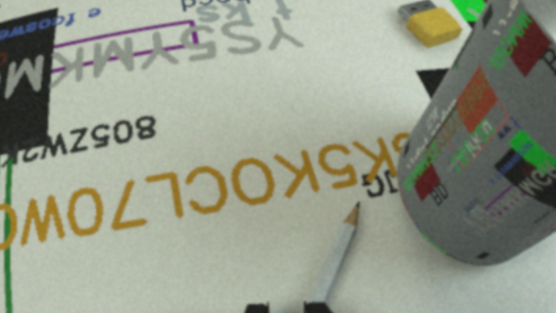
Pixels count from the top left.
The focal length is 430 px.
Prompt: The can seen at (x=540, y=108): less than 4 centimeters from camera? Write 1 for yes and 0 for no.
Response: 0

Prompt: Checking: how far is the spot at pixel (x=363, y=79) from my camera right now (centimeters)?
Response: 21.2

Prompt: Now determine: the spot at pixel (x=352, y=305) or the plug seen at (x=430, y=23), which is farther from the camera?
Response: plug seen at (x=430, y=23)

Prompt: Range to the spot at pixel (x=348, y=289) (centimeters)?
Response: 15.7

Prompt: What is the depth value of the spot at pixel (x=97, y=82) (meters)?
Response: 0.196

